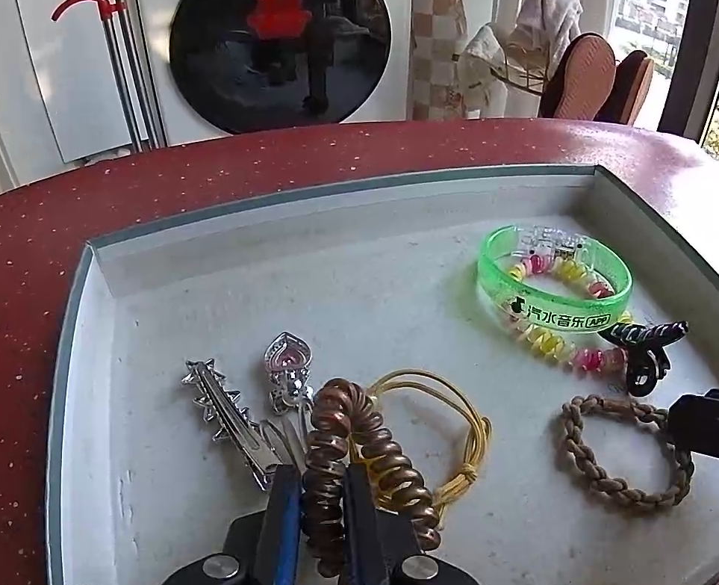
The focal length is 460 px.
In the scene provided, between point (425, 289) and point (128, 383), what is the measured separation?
0.135 meters

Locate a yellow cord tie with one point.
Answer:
[458, 439]

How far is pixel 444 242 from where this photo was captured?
0.770ft

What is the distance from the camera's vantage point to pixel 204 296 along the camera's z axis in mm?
203

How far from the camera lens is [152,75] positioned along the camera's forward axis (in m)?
0.874

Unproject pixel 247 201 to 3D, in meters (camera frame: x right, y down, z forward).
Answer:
(-0.051, -0.043, 0.206)

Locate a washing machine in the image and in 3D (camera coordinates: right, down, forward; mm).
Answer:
[275,6], at (-163, -619, 837)

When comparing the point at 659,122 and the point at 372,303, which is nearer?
the point at 372,303

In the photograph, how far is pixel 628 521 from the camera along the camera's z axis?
128 millimetres

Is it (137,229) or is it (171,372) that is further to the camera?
(137,229)

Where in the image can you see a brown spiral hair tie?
(342,447)

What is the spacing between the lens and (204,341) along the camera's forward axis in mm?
184

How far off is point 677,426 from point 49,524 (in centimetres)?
19.7

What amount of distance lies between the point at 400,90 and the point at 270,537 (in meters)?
1.180

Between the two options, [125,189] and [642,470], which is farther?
[125,189]

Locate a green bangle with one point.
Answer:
(551, 290)

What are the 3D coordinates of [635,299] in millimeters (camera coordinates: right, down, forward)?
(145, -1, 211)

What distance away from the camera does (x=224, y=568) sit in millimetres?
68

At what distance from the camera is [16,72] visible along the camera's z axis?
2.159 feet

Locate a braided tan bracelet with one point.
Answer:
(611, 454)

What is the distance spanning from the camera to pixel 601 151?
1.173 ft

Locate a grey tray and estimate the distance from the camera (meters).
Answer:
[81, 372], 0.146 meters

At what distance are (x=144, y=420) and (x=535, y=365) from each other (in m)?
0.156
